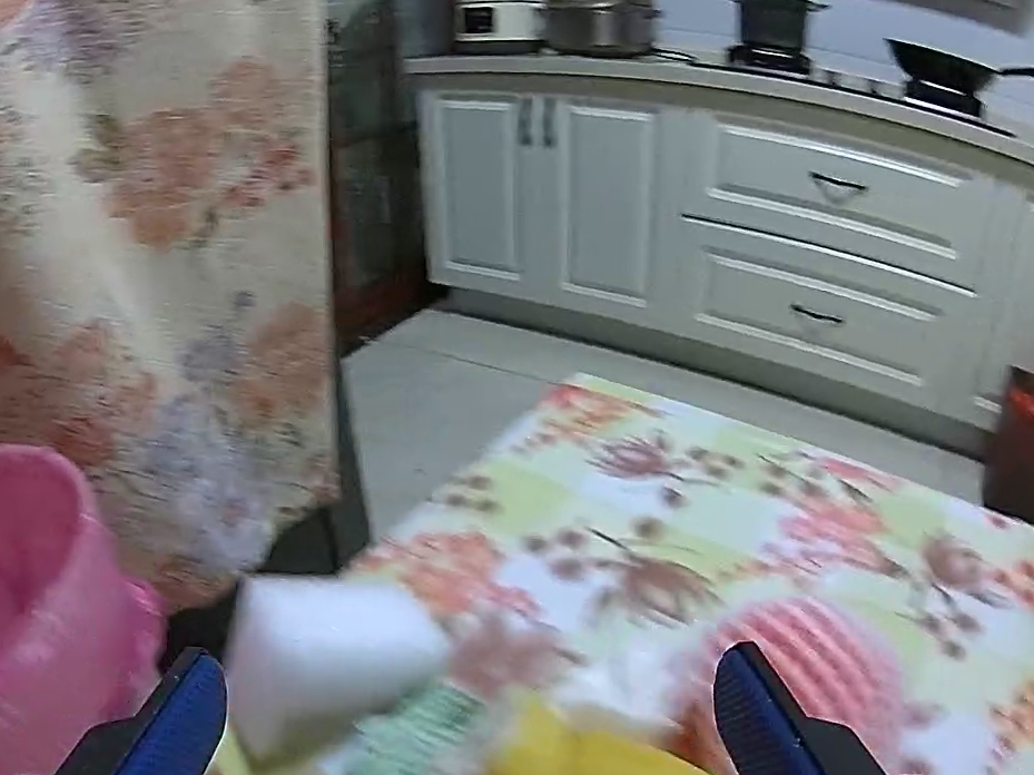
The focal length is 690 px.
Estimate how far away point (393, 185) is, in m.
2.07
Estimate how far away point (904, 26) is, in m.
1.30
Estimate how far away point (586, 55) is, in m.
1.52
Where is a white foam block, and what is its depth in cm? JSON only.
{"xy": [315, 653], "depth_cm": 26.5}
